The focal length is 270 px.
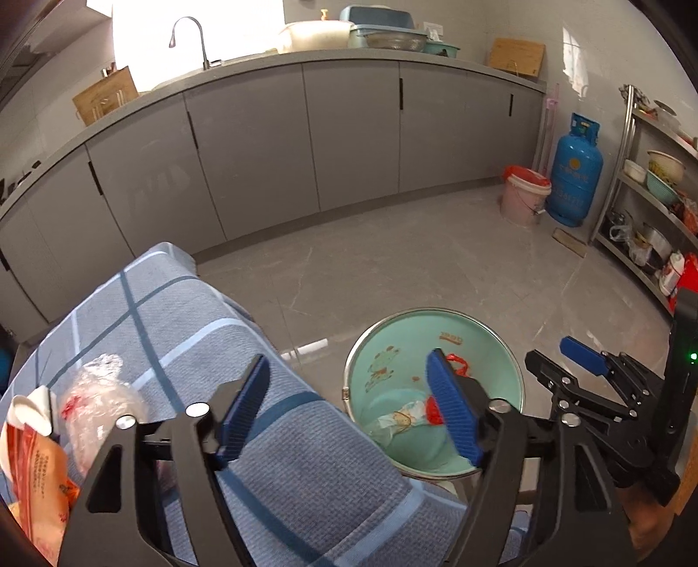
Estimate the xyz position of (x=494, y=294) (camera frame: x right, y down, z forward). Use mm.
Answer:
(542, 27, 873)

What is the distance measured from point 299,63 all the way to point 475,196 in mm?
1179

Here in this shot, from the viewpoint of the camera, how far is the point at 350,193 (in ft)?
3.796

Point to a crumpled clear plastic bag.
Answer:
(94,401)

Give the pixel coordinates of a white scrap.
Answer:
(32,410)

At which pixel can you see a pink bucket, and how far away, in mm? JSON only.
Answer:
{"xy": [523, 196], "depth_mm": 1043}

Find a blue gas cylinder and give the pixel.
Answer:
(575, 170)

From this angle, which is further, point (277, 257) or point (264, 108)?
point (277, 257)

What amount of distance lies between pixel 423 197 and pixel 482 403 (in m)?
1.411

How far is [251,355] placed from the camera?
20.3 centimetres

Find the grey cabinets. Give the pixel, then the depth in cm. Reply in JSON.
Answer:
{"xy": [349, 130], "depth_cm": 94.9}

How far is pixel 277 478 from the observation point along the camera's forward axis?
13.1 centimetres

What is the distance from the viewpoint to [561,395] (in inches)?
4.75

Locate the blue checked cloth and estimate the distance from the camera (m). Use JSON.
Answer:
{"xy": [183, 322], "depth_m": 0.224}

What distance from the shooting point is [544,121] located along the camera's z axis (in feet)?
3.908

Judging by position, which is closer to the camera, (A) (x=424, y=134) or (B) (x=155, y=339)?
(B) (x=155, y=339)

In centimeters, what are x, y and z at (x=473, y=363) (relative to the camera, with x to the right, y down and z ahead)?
(19.1, 11.5, 36.0)

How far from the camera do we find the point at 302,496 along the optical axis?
0.401ft

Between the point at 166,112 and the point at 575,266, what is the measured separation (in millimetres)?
1814

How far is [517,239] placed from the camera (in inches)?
43.19

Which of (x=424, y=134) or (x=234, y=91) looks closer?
(x=234, y=91)

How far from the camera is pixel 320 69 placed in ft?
2.417

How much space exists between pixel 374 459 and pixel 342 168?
1.094 meters
